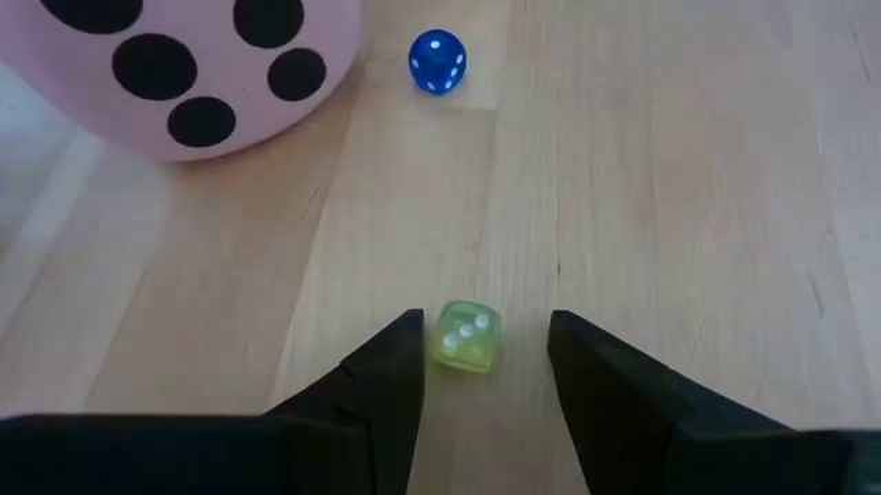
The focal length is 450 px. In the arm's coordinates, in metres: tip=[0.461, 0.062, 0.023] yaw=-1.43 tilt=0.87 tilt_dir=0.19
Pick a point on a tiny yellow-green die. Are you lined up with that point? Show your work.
Tiny yellow-green die: at (468, 338)
Spot straight below the gripper: (485, 329)
Gap right in the picture: about -0.005 m
Gap up in the picture: about -0.004 m
Picture right, in the arm's axes = (cos(yaw), sin(yaw)) = (cos(-1.43), sin(-1.43)) = (0.140, -0.990)
Picture up, in the arm's axes = (-sin(yaw), cos(yaw)) = (0.990, 0.140)
Move = gap right * picture right + gap up * picture up = -0.005 * (0.140, -0.990) + (-0.004) * (0.990, 0.140) = (-0.005, 0.004) m
New position = tip + move = (0.461, 0.062) + (-0.005, 0.004) = (0.456, 0.066) m
Distance to move = sqrt((-0.005)^2 + 0.004^2) = 0.006 m
Lined up (within 0.02 m)? 0.006 < 0.02, so yes
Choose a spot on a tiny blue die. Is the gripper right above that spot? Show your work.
Tiny blue die: at (439, 62)
Spot straight below the gripper: (485, 329)
Gap right in the picture: about -0.011 m
Gap up in the picture: about 0.082 m
Picture right, in the arm's axes = (cos(yaw), sin(yaw)) = (cos(-1.43), sin(-1.43)) = (0.140, -0.990)
Picture up, in the arm's axes = (-sin(yaw), cos(yaw)) = (0.990, 0.140)
Move = gap right * picture right + gap up * picture up = -0.011 * (0.140, -0.990) + 0.082 * (0.990, 0.140) = (0.080, 0.022) m
New position = tip + move = (0.461, 0.062) + (0.080, 0.022) = (0.541, 0.084) m
Distance to move = sqrt(0.080^2 + 0.022^2) = 0.083 m
Lined up (within 0.02 m)? 0.083 >= 0.02, so no
